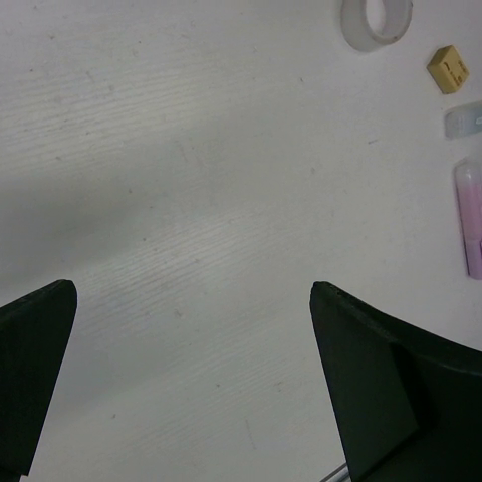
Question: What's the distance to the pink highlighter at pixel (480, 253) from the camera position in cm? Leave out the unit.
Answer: 37.1

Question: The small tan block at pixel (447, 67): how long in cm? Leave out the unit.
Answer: 3.6

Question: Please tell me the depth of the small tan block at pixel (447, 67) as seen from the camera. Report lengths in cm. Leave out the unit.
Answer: 31.5

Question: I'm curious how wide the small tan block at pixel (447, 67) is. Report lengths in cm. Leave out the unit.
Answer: 2.5

